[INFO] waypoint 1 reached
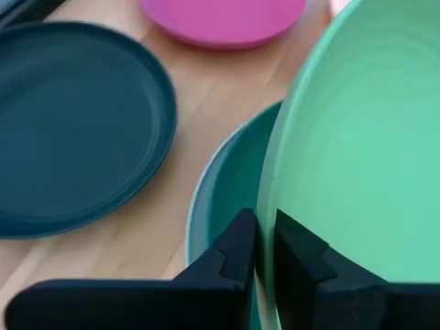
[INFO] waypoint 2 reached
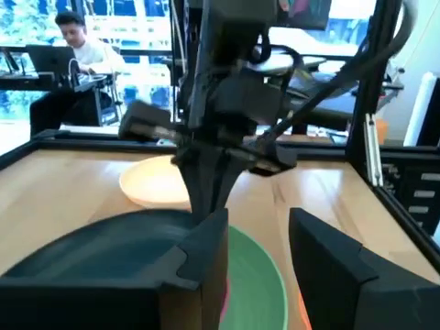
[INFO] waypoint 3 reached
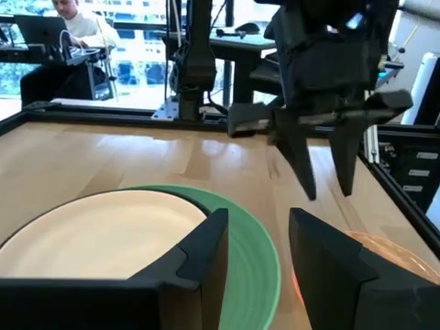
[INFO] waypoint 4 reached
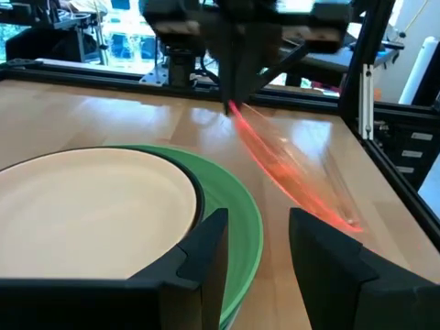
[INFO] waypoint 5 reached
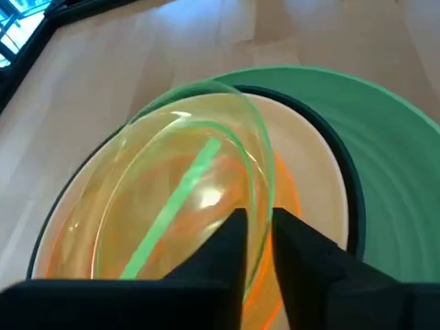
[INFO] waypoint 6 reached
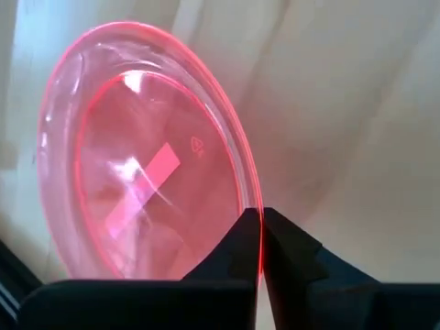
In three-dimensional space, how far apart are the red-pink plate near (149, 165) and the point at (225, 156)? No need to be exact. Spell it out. forty-four millimetres
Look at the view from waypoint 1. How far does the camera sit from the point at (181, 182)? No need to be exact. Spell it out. two hundred fifty millimetres
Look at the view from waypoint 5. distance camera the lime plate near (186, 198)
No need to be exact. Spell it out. one hundred eighty-four millimetres
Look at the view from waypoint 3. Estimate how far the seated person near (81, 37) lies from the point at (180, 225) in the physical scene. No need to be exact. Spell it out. two thousand two hundred forty-seven millimetres
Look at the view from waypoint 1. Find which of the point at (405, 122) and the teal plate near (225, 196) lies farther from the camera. the teal plate near (225, 196)
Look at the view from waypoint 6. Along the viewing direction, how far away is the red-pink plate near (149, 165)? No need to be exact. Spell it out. one hundred fifty-three millimetres
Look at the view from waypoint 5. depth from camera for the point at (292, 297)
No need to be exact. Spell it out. eighty millimetres
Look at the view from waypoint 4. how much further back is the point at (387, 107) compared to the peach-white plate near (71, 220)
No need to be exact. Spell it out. three hundred seventy-two millimetres
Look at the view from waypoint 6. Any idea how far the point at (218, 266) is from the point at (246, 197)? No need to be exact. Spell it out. sixty-eight millimetres
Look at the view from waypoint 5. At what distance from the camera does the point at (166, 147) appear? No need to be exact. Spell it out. two hundred five millimetres
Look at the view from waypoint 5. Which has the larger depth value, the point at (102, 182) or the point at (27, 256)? the point at (27, 256)
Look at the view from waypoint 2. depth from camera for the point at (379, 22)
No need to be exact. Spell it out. five hundred thirty-four millimetres
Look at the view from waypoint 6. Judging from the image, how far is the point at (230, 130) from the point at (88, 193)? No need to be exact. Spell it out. one hundred two millimetres
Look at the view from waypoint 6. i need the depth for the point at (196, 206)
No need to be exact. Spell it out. one hundred forty-three millimetres
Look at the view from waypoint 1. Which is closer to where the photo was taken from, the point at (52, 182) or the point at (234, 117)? the point at (52, 182)
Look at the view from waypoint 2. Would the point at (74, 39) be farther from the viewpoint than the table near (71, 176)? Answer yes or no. yes
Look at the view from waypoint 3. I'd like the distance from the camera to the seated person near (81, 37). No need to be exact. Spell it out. two thousand one hundred twenty-four millimetres
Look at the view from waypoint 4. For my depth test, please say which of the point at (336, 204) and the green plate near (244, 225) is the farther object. the point at (336, 204)
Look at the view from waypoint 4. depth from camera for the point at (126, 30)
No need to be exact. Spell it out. three thousand eleven millimetres
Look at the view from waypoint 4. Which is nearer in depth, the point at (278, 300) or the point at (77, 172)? the point at (278, 300)
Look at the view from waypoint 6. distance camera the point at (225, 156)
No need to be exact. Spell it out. one hundred thirty-one millimetres
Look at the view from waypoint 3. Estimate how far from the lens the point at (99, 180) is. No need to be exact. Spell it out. four hundred seventy-two millimetres
